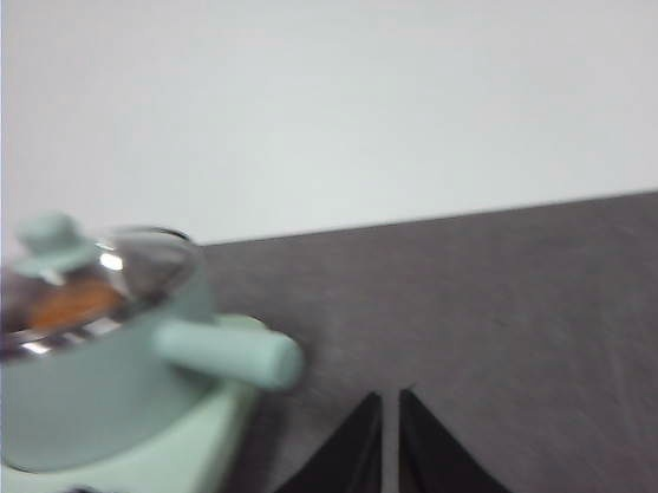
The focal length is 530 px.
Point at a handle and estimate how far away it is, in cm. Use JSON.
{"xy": [226, 350], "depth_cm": 29.4}
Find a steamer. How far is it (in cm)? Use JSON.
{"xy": [83, 383], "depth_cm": 29.4}
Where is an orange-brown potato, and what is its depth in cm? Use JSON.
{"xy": [70, 305], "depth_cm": 32.6}
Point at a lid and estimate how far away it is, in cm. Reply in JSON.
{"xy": [89, 276], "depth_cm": 33.3}
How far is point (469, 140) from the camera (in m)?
0.694
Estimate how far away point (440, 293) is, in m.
0.553
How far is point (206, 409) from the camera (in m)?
0.346
